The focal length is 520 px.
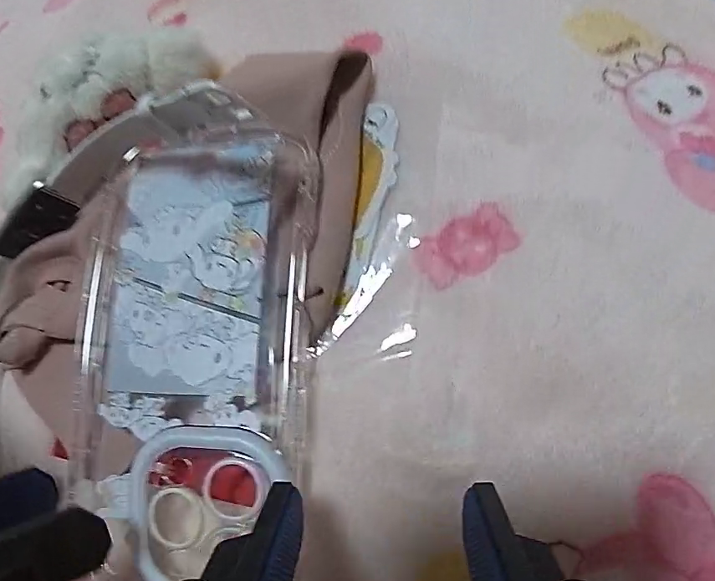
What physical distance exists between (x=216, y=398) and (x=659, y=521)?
0.131 m

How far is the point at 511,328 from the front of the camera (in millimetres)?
143

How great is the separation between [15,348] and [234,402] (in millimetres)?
96

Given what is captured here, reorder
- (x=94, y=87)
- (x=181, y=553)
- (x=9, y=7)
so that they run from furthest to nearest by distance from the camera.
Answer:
(x=9, y=7)
(x=94, y=87)
(x=181, y=553)

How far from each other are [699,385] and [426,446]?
3.33 inches

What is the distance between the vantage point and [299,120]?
0.548 feet

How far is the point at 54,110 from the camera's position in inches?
6.91

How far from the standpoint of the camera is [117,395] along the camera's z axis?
146 millimetres

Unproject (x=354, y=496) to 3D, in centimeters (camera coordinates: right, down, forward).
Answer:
(-0.1, 5.6, 13.3)

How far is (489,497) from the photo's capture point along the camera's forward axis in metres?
0.105

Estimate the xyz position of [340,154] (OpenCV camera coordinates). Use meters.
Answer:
(-0.006, -0.045, 0.164)

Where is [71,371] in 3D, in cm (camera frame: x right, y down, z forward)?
(-9.8, 2.5, 15.6)

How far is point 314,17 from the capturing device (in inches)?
7.88

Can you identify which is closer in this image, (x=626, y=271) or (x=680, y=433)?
(x=680, y=433)

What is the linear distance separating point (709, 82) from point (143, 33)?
0.770 feet

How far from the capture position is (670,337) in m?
0.134

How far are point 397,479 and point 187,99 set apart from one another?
13.1cm

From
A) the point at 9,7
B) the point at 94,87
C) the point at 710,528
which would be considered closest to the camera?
the point at 710,528

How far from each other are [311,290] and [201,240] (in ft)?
0.126

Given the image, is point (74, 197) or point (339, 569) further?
point (74, 197)

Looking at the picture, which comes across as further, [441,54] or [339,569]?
[441,54]

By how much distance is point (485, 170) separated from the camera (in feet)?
0.540

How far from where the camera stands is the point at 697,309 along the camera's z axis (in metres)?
0.136
